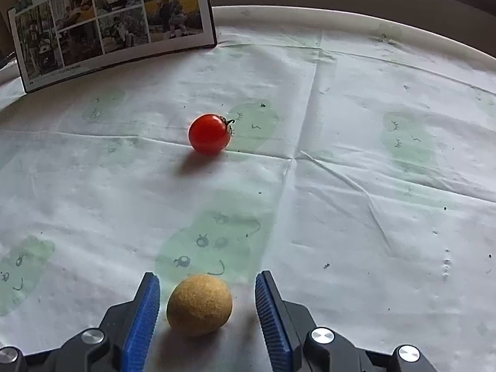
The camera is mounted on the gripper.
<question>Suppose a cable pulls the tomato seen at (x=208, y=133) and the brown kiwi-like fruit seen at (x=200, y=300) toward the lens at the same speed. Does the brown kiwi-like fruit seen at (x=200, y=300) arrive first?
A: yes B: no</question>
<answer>A</answer>
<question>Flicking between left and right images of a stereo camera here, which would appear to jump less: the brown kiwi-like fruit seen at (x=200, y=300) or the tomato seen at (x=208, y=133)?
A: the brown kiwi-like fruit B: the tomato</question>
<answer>B</answer>
